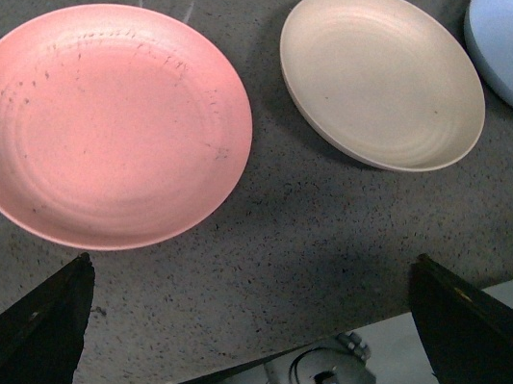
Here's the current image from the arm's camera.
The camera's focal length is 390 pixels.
left or right of the gripper, the pink plate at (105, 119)? Format: JSON
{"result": "left"}

From the fingertips, how far forward (along the gripper axis) is the pink plate in millimeters? Format: JSON
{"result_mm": 242}

